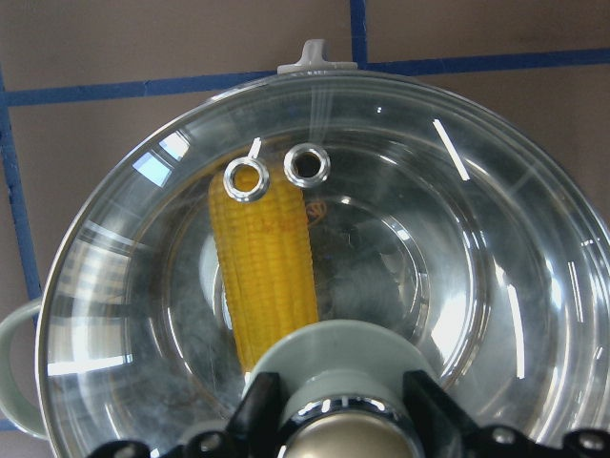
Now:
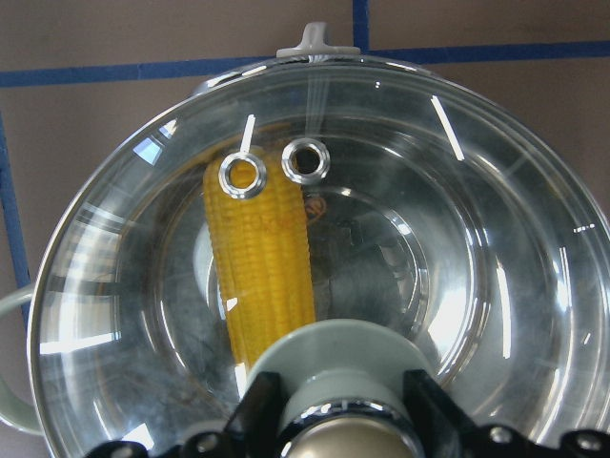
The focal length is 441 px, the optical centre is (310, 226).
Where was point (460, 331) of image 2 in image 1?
[462, 334]
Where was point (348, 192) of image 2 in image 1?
[347, 200]
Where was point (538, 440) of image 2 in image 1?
[539, 439]
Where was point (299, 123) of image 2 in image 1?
[302, 135]
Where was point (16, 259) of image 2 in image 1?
[27, 272]
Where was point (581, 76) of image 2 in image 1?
[575, 84]
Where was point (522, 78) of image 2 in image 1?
[517, 87]
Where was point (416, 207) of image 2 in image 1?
[417, 214]
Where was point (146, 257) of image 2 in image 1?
[157, 268]
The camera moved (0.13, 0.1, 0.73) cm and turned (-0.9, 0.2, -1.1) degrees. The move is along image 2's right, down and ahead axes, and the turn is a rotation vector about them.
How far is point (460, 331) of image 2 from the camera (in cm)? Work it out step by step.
In image 1: (462, 334)
Lens distortion: small
Without the rotation = (462, 334) rotated by (0.9, -0.2, 1.1) degrees = (458, 329)
Disparity in x = 458 - 460 = -2 px, too small to triangulate
Depth by eye ≈ 25.8 cm
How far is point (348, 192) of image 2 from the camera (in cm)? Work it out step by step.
In image 1: (347, 200)
Lens distortion: small
Without the rotation = (347, 200) rotated by (0.9, -0.2, 1.1) degrees = (346, 194)
Disparity in x = 346 - 348 = -2 px, too small to triangulate
Depth by eye ≈ 25.4 cm
